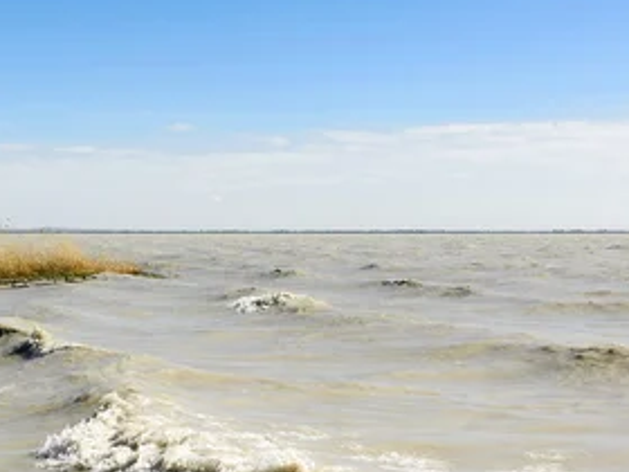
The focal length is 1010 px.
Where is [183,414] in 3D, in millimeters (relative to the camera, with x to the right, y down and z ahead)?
(-1783, 2423, 13509)

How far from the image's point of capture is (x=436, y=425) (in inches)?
543

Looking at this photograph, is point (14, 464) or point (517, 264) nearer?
point (14, 464)

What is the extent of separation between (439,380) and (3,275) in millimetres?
28060

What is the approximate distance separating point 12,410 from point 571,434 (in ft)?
25.3

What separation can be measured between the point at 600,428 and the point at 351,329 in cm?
1220

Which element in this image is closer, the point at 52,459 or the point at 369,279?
the point at 52,459

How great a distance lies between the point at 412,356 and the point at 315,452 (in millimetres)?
9291

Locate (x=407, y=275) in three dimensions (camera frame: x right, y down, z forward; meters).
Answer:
(4.80, 2.06, 52.90)

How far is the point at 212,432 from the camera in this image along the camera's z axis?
1251 cm

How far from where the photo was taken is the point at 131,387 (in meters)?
14.9

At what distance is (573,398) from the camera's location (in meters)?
16.3

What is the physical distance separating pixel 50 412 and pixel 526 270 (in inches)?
1775

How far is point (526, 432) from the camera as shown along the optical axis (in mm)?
13513

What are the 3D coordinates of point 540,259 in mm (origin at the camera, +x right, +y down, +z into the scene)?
(16229, 1744, 74405)

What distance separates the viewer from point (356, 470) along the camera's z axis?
427 inches

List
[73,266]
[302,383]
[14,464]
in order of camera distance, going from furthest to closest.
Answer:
[73,266]
[302,383]
[14,464]

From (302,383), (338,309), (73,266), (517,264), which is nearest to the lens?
(302,383)

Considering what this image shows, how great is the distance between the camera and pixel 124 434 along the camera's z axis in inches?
469

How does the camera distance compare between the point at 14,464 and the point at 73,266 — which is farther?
the point at 73,266

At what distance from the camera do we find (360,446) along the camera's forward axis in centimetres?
1233

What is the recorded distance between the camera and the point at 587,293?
3837 cm

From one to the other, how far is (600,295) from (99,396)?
87.4ft
